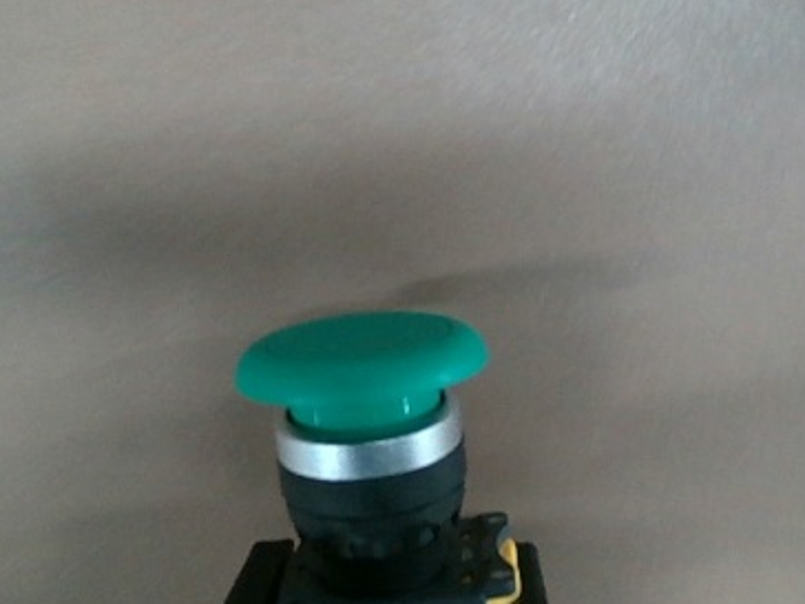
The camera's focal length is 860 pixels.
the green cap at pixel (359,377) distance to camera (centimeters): 12.1
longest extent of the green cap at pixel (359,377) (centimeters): 3.4
